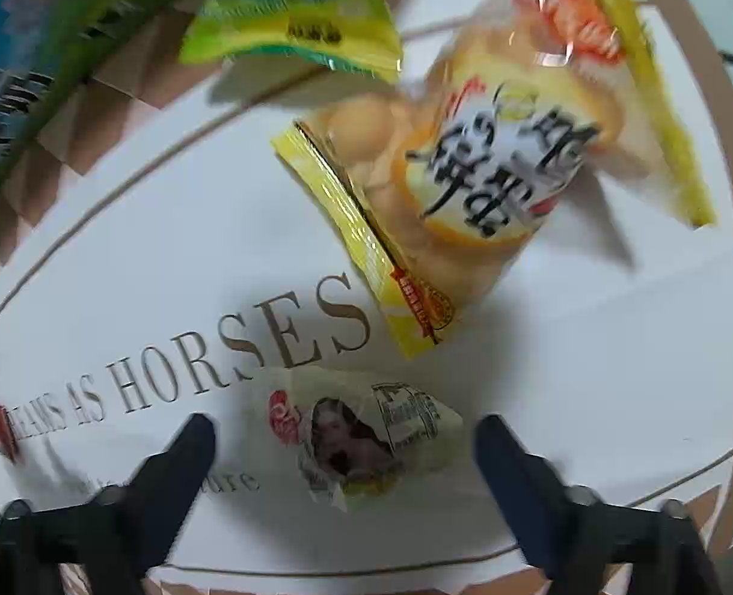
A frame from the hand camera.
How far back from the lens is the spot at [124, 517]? Roughly 5.7 cm.
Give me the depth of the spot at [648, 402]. Roughly 12.8 cm.
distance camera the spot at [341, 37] Roughly 9.8 cm.
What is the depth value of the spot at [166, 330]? Roughly 15.9 cm.
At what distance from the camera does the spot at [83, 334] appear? Roughly 17.0 cm.
